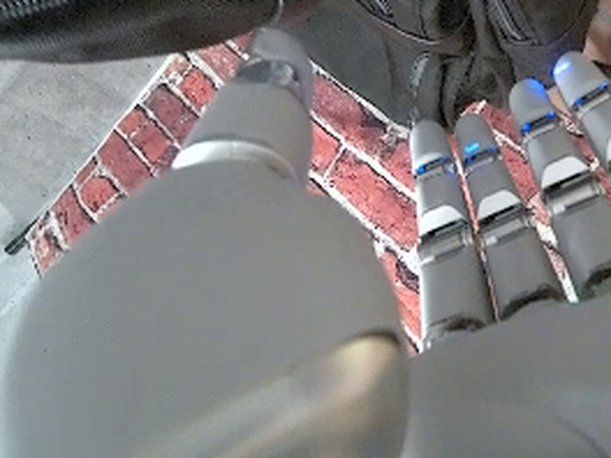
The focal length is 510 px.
the spot at pixel column 68, row 84 z distance from camera (cm): 118.4
the spot at pixel column 427, row 105 z distance from camera (cm): 34.9
the spot at pixel column 482, row 21 z distance from camera (cm): 25.0
the spot at pixel column 399, row 54 z distance from camera (cm): 35.5
the spot at pixel column 383, row 188 z distance from camera (cm): 78.5
the spot at pixel column 109, row 153 z distance from camera (cm): 125.5
